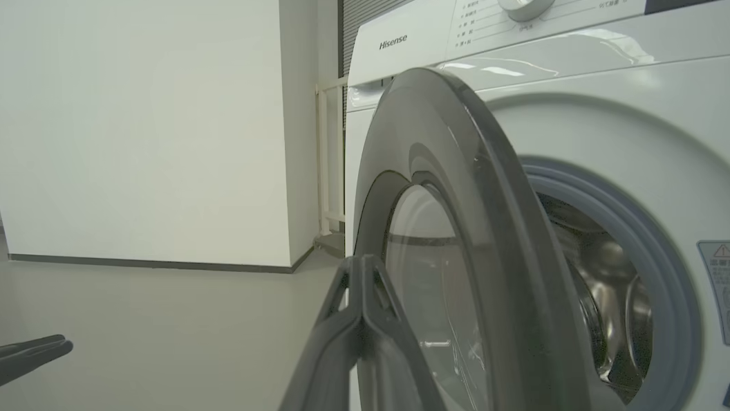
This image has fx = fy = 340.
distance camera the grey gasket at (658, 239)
~0.267m
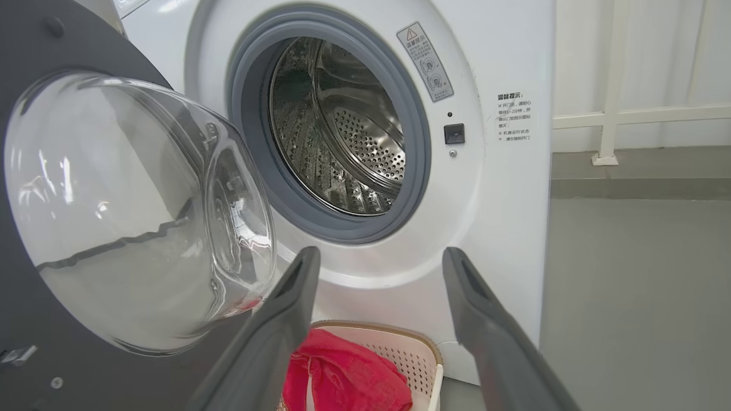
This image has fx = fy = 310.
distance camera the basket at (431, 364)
~0.452m
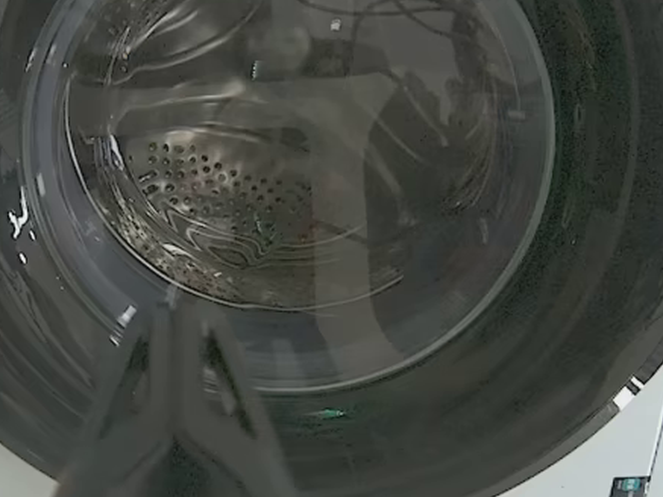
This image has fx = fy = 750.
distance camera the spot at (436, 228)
~0.434m
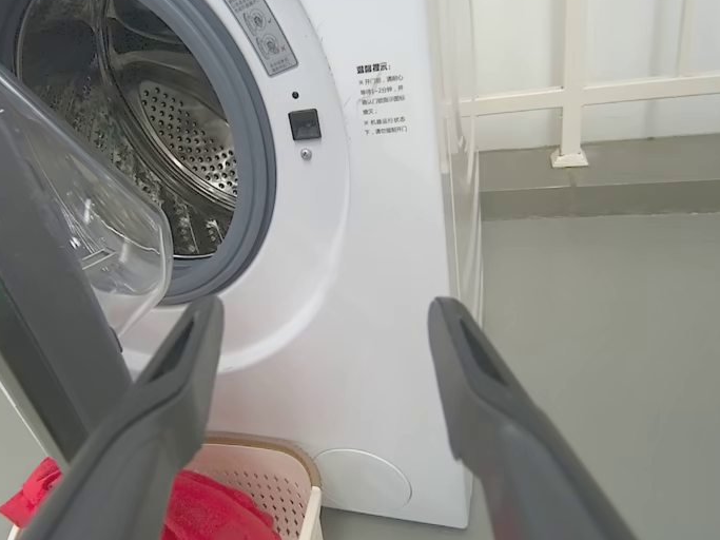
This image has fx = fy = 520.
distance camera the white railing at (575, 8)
~0.883m
